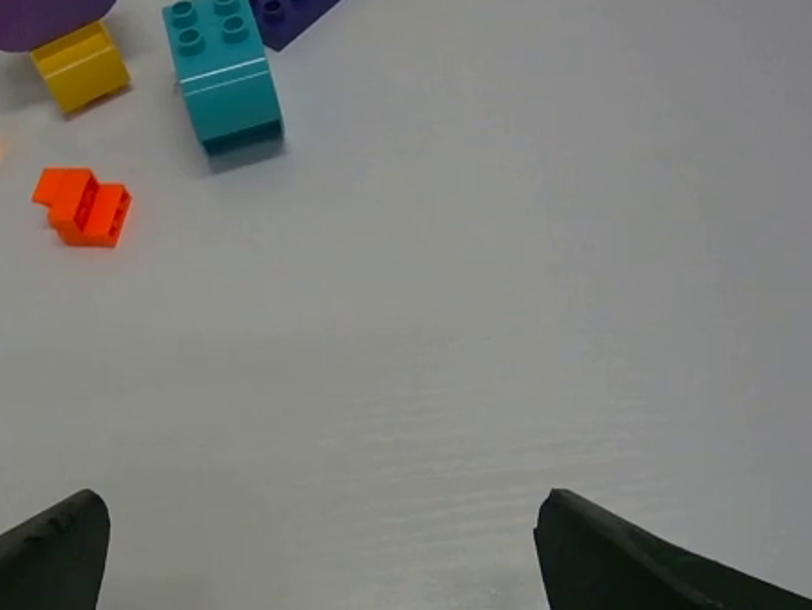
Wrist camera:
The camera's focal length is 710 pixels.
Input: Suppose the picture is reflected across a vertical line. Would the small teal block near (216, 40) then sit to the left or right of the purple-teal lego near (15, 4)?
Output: left
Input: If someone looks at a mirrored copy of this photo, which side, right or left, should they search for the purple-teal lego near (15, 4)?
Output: right
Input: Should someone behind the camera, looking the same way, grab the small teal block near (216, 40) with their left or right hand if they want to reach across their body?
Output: right
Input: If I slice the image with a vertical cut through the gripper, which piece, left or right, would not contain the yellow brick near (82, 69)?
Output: right
